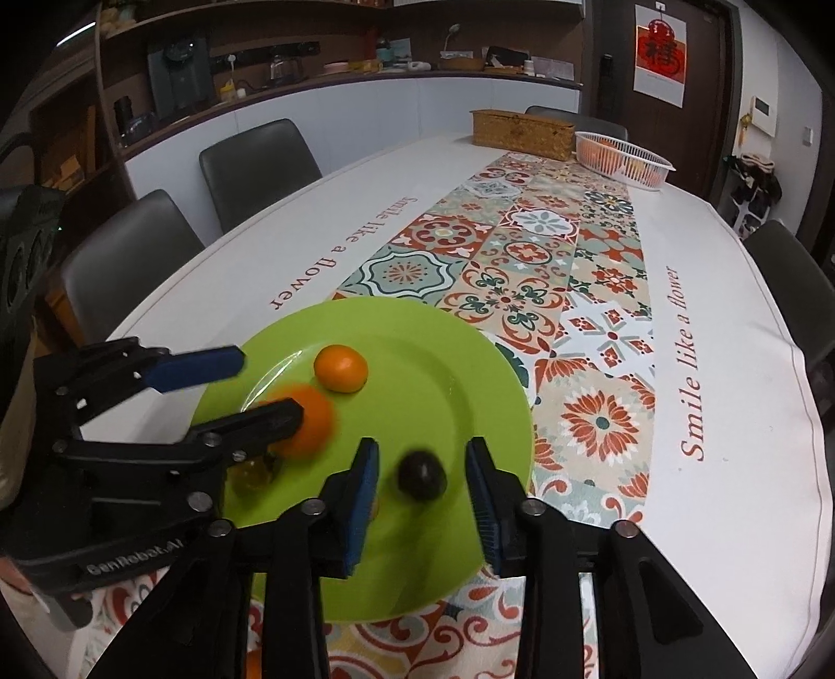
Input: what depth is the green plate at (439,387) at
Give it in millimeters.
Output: 205 mm
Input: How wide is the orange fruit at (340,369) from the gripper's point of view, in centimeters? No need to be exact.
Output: 3 cm
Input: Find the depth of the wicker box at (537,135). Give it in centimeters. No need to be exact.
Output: 60 cm
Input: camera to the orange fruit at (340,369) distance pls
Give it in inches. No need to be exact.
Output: 8 in
